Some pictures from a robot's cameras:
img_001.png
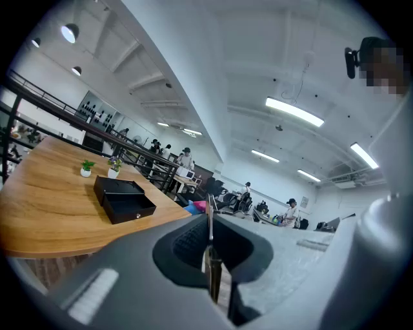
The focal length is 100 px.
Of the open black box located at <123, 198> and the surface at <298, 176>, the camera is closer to the open black box located at <123, 198>.
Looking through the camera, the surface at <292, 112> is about 4.4ft away.
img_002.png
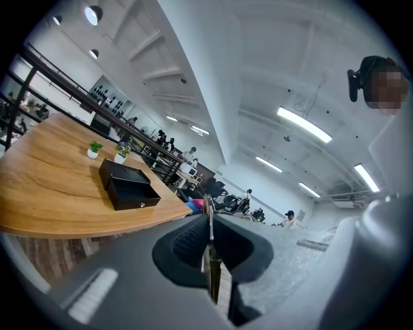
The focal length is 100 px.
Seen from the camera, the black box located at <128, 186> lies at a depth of 1.3ft.
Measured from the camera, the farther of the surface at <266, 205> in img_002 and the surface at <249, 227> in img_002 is the surface at <266, 205> in img_002.
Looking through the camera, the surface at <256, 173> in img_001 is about 14.6ft away.
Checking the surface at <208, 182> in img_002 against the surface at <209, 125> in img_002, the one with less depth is the surface at <209, 125> in img_002.
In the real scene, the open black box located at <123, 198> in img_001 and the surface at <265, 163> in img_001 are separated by 17.0ft, point to point.
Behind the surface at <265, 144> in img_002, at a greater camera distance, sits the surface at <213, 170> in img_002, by 5.6ft.
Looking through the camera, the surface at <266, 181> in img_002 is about 14.0ft away.
